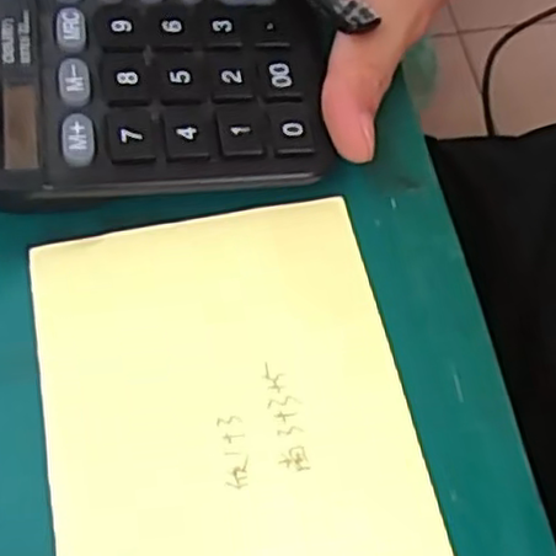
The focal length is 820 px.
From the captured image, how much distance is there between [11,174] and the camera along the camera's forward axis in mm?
233

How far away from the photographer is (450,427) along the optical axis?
0.788 ft

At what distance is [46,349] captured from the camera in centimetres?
24.1

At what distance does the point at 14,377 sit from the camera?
241mm

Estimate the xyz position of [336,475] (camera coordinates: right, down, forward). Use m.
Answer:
(0.015, 0.054, 0.233)

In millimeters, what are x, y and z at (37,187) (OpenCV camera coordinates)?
(-71, -27, 236)

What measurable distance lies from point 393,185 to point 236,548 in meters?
0.122

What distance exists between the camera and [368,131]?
25.5 centimetres

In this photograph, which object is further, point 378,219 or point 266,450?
point 378,219

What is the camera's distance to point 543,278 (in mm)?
441

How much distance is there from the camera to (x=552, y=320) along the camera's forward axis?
0.432 metres

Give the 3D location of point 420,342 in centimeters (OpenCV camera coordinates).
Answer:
(4.2, 1.9, 25.1)

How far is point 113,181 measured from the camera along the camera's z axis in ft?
0.791

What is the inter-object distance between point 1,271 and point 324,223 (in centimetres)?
10.3

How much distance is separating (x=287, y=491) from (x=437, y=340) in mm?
64

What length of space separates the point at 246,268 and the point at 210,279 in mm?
12

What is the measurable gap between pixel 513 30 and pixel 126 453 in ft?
1.753

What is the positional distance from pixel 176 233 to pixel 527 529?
12.9 centimetres

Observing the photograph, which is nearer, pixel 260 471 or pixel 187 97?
pixel 260 471

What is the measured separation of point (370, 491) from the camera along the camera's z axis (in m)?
0.231

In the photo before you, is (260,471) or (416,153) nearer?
(260,471)
